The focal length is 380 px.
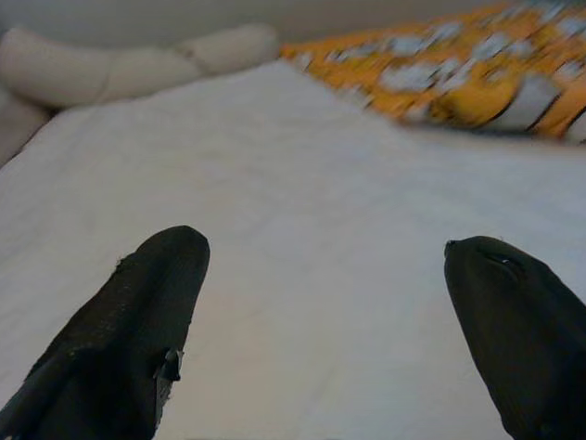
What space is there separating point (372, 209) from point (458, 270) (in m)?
0.367

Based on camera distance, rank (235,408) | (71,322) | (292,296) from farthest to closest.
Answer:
(292,296) → (235,408) → (71,322)

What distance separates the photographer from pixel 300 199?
500 mm

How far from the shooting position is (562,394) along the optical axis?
2.40 inches

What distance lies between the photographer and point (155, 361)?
0.070 metres

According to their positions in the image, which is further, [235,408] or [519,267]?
[235,408]

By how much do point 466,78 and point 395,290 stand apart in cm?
54.4

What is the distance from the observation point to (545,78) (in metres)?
0.501

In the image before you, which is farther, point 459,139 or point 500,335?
point 459,139

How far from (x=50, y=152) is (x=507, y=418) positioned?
94.3 cm

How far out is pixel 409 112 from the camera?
0.607 metres

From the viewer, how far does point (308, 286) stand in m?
0.371

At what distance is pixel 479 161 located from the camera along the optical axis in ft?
1.650

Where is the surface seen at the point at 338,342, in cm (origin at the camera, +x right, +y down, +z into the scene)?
(3.9, 10.3, 31.6)

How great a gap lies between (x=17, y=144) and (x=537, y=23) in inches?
49.46

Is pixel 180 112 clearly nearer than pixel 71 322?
No

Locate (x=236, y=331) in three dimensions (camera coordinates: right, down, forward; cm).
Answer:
(-5.0, 10.1, 33.9)

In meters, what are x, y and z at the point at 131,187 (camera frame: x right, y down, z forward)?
(-0.258, -0.050, 0.605)

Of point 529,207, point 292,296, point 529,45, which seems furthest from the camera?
point 529,45

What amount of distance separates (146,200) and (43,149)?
43.3 cm

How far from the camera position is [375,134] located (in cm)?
61.8

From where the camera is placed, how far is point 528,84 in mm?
498

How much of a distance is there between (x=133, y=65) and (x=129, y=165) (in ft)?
1.583
